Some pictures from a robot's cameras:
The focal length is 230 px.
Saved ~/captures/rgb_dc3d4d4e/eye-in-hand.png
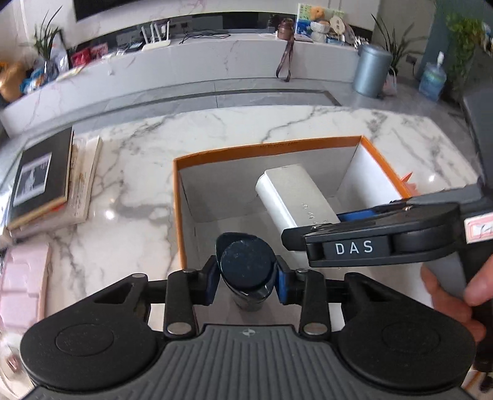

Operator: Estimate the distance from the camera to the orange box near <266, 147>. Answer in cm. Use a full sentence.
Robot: The distance between the camera and the orange box near <266, 147> comes out to 22 cm.
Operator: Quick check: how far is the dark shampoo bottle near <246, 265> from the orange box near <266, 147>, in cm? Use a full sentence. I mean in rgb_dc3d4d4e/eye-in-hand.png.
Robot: Measured in 3D, the distance from the dark shampoo bottle near <246, 265> to the orange box near <266, 147> is 14 cm.
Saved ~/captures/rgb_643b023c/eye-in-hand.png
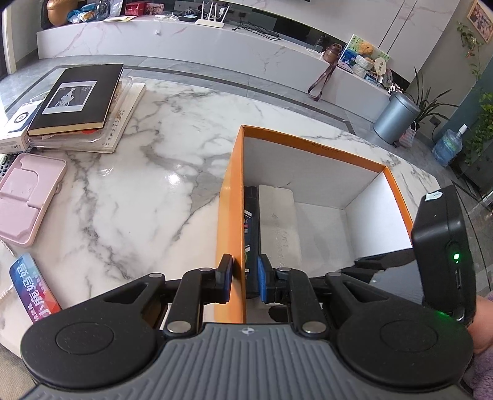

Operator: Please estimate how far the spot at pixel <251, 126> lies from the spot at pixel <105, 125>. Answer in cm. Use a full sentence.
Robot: A string stretched from the spot at pixel <251, 126> to the spot at pixel <105, 125> would measure 23 cm.
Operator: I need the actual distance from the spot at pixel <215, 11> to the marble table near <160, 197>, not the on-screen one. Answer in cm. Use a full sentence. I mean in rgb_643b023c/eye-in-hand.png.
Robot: The marble table near <160, 197> lies at a distance from the spot at pixel <215, 11> of about 165 cm.
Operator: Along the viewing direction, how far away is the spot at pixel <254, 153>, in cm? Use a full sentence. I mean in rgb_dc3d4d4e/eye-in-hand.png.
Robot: The estimated depth of the spot at pixel <254, 153> from the camera is 22 cm.
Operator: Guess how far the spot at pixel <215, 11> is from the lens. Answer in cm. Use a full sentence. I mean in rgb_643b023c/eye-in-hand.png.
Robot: The distance between the camera and the spot at pixel <215, 11> comes out to 119 cm.
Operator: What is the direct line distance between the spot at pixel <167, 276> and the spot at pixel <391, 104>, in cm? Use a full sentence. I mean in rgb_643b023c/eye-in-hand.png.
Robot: The spot at pixel <167, 276> and the spot at pixel <391, 104> are 187 cm apart.
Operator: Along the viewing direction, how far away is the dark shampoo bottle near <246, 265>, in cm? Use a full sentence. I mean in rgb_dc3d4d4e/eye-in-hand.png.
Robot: From where the picture was taken, the dark shampoo bottle near <246, 265> is about 12 cm away.
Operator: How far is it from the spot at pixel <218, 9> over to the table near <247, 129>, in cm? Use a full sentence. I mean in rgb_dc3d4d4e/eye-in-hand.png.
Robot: Taking depth into account, the spot at pixel <218, 9> and the table near <247, 129> are 149 cm apart.
